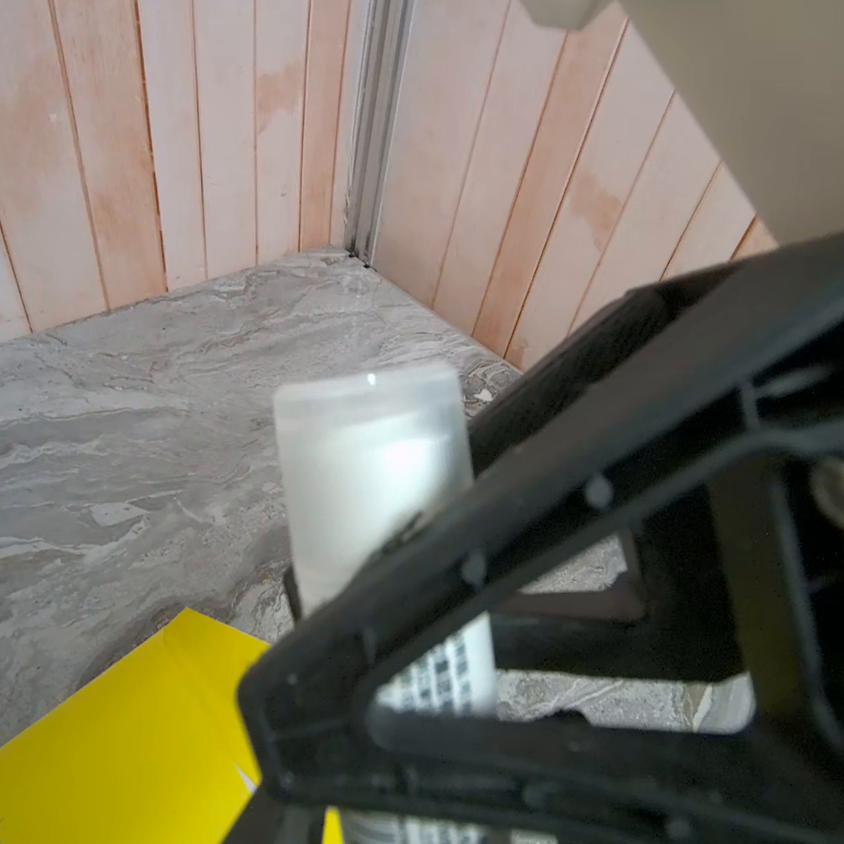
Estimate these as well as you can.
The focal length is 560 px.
**How should I move — left/right, up/down — so the gripper aims at the white glue stick, in inches?**
0.3 inches left, then 2.0 inches up

